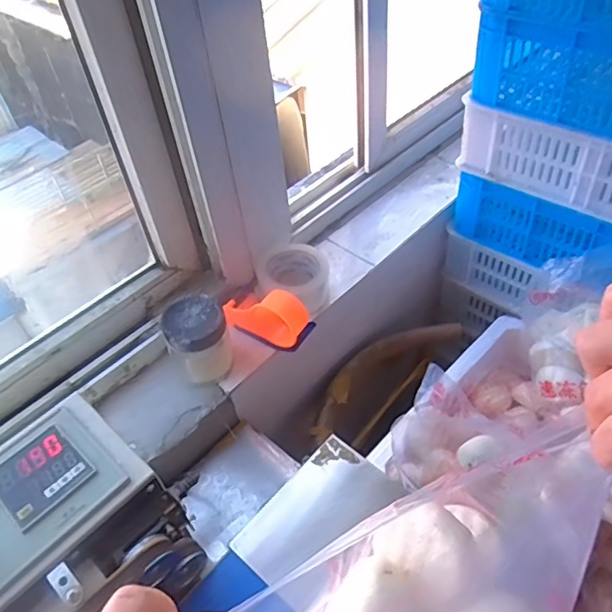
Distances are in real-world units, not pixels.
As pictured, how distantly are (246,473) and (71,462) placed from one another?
1.052ft

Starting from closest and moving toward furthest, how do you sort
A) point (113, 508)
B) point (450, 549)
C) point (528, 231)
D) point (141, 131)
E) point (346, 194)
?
point (450, 549) → point (113, 508) → point (141, 131) → point (528, 231) → point (346, 194)

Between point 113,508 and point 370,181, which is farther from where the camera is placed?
point 370,181

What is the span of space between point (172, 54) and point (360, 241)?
491 mm

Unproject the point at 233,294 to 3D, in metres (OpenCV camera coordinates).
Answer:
(-0.115, -0.019, 0.865)

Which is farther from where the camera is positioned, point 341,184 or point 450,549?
point 341,184

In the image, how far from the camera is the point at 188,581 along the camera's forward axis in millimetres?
510

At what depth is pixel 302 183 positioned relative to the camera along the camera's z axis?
3.775ft

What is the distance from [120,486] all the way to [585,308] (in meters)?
0.715

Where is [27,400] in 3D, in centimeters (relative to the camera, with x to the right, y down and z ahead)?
(-38.6, 13.1, 76.1)

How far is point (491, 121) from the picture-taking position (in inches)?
33.52

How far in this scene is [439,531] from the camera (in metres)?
0.368

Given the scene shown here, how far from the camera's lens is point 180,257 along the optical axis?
848mm

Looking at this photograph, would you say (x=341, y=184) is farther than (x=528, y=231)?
Yes

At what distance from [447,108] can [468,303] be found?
39.4 cm

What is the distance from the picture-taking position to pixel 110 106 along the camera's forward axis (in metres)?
0.657

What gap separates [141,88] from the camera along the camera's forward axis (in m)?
0.669

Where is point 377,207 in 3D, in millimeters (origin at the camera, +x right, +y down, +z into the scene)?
(136, -188, 1044)

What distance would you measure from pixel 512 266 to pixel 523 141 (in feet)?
0.780

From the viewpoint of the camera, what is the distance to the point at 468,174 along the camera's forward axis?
93.8 centimetres

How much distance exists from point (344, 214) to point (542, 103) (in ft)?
1.245

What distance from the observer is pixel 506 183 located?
901 millimetres

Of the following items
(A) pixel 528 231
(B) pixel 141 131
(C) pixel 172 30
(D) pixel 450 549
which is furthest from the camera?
(A) pixel 528 231
